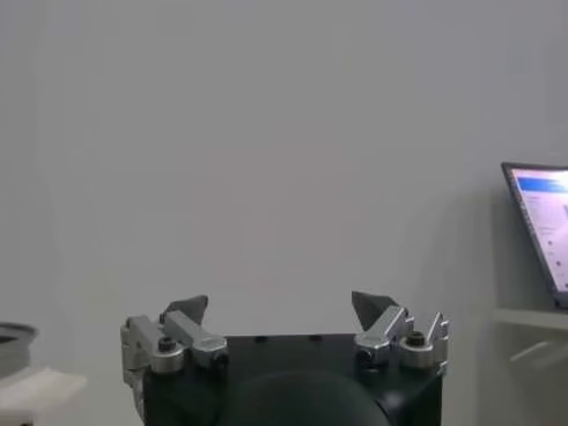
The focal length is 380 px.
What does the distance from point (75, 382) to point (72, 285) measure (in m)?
0.333

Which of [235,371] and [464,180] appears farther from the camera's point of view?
[464,180]

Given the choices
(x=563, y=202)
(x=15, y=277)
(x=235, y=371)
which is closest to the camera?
(x=235, y=371)

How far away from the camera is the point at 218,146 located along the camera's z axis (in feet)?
2.050

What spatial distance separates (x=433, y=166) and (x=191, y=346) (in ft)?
2.093

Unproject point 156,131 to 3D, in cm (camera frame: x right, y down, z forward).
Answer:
(-20.4, -13.1, 60.9)

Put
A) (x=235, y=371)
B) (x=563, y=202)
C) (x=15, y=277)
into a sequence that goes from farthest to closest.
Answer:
(x=563, y=202) → (x=15, y=277) → (x=235, y=371)

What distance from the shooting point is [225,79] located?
2.121 feet

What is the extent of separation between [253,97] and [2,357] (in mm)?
524

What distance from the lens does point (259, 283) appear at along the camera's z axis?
1.970 feet

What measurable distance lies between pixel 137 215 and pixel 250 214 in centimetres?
17.5

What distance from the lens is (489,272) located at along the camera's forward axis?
2.228ft

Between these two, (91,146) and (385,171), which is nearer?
(91,146)

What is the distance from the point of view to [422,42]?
29.00 inches

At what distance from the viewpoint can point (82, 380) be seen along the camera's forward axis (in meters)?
0.268

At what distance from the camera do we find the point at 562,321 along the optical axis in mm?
509

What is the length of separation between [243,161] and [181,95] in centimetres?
15.0

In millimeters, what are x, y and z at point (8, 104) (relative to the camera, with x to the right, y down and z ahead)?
(-422, -165, 571)

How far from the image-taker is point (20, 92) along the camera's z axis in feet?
1.896

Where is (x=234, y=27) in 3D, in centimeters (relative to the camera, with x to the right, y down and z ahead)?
(-8.7, -32.2, 66.6)

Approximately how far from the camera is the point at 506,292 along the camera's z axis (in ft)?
2.227

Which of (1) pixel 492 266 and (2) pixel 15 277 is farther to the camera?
(1) pixel 492 266

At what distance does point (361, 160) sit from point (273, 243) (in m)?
0.213
